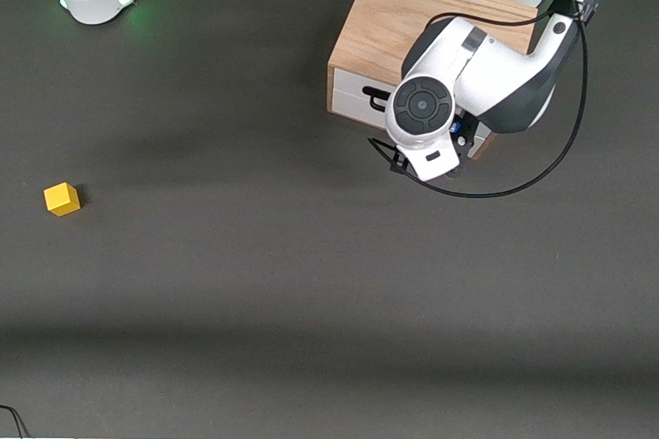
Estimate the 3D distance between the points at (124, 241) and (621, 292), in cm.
100.2
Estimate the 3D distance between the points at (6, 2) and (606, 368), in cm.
157.8
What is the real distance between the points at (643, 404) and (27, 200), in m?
1.278
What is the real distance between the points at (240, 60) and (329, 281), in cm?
55.6
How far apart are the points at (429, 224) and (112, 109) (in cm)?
75.5
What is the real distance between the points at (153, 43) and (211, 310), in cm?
65.5
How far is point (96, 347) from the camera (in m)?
0.994
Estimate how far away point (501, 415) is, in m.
0.927
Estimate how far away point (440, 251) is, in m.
1.035
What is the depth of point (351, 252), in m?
1.044
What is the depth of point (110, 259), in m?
1.053
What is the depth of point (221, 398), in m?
0.958
